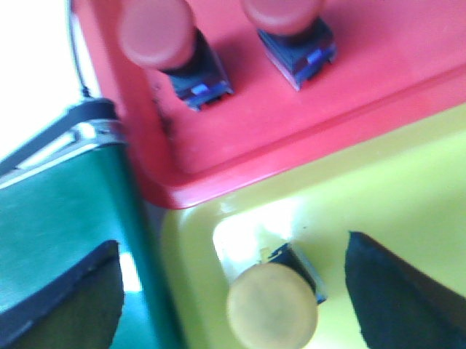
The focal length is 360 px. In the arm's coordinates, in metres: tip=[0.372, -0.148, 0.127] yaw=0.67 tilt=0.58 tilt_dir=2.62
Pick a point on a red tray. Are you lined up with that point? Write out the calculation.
Red tray: at (397, 73)
Where the gripper would land: (276, 249)
Error right in the picture ≈ 0.074 m
Error up in the picture ≈ 0.103 m
Picture right, in the arm's axes = (cos(yaw), sin(yaw)) = (cos(0.67), sin(0.67)) = (0.784, 0.621)
Picture up, in the arm's axes = (-sin(yaw), cos(yaw)) = (-0.621, 0.784)
Move = error right × picture right + error up × picture up = 0.074 × (0.784, 0.621) + 0.103 × (-0.621, 0.784) = (-0.006, 0.127) m
Goal = tip + move = (0.372, -0.148) + (-0.006, 0.127) = (0.366, -0.021) m
Distance to move = √((-0.006)² + 0.127²) = 0.127 m
Lined up (within 0.02 m)? 0.127 ≥ 0.02, so no
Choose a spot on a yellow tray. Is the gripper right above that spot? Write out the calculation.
Yellow tray: at (394, 188)
Where the gripper would land: (276, 249)
Error right in the picture ≈ 0.067 m
Error up in the picture ≈ 0.033 m
Picture right, in the arm's axes = (cos(yaw), sin(yaw)) = (cos(0.67), sin(0.67)) = (0.784, 0.621)
Picture up, in the arm's axes = (-sin(yaw), cos(yaw)) = (-0.621, 0.784)
Move = error right × picture right + error up × picture up = 0.067 × (0.784, 0.621) + 0.033 × (-0.621, 0.784) = (0.032, 0.067) m
Goal = tip + move = (0.372, -0.148) + (0.032, 0.067) = (0.404, -0.081) m
Distance to move = √(0.032² + 0.067²) = 0.074 m
Lined up (within 0.02 m)? 0.074 ≥ 0.02, so no
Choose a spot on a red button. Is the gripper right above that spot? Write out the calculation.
Red button: at (157, 28)
Where the gripper would land: (276, 249)
Error right in the picture ≈ -0.044 m
Error up in the picture ≈ 0.106 m
Picture right, in the arm's axes = (cos(yaw), sin(yaw)) = (cos(0.67), sin(0.67)) = (0.784, 0.621)
Picture up, in the arm's axes = (-sin(yaw), cos(yaw)) = (-0.621, 0.784)
Move = error right × picture right + error up × picture up = -0.044 × (0.784, 0.621) + 0.106 × (-0.621, 0.784) = (-0.100, 0.056) m
Goal = tip + move = (0.372, -0.148) + (-0.100, 0.056) = (0.272, -0.092) m
Distance to move = √((-0.100)² + 0.056²) = 0.115 m
Lined up (within 0.02 m)? 0.115 ≥ 0.02, so no
